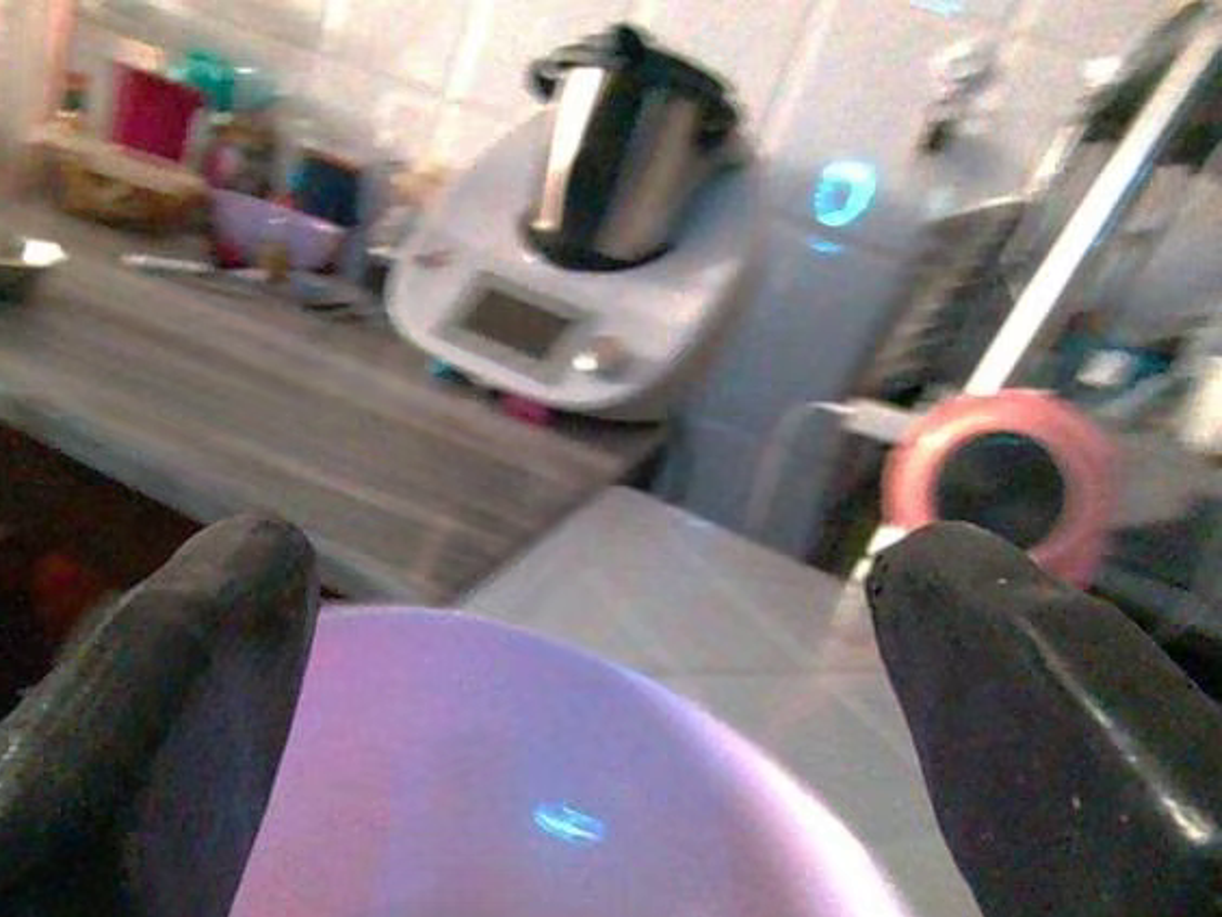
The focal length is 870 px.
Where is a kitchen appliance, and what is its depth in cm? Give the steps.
Location: (575, 276)
Opposite edges: (499, 386), (707, 74)
Size in the image = √((707 − 499)² + (386 − 74)²) = 375 px
Physical size ≈ 30.5 cm
Distance from the camera = focal length × physical size ÷ size in the image = 870 × 30.5 ÷ 375 = 70.8 cm
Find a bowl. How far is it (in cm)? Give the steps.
Location: (248, 222)
Opposite edges: (212, 219), (335, 254)
Size in the image = √((335 − 212)² + (254 − 219)²) = 128 px
Physical size ≈ 13.3 cm
Distance from the camera = focal length × physical size ÷ size in the image = 870 × 13.3 ÷ 128 = 90.4 cm
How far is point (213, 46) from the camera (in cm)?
109.2
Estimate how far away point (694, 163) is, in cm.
75.1
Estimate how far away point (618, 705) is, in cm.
20.5
